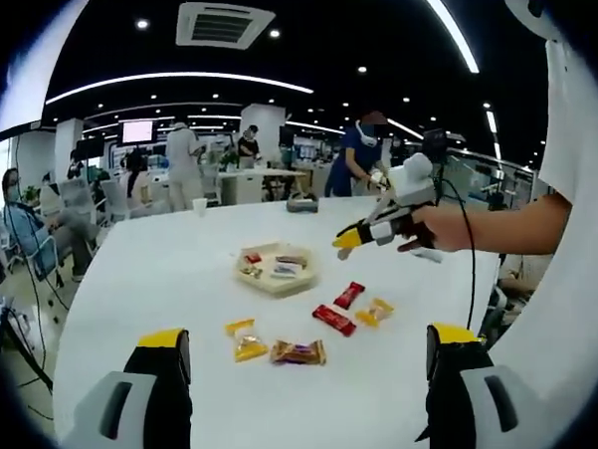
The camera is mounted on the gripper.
* **the red bar at (334, 321) depth estimate (inches):** 13.4
* **the yellow candy at (246, 339) → the yellow-orange candy at (375, 312) length (inches):** 9.9
* **nearest to cam (the yellow-orange candy at (375, 312)|the cream hexagonal tray at (276, 268)):** yellow-orange candy
